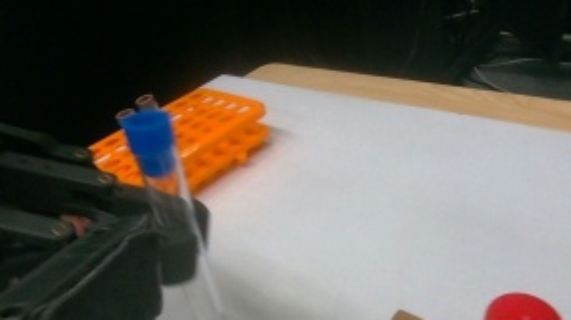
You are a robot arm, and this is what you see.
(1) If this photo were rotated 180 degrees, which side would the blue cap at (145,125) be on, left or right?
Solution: right
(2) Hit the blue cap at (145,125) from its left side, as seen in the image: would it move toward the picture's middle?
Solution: yes
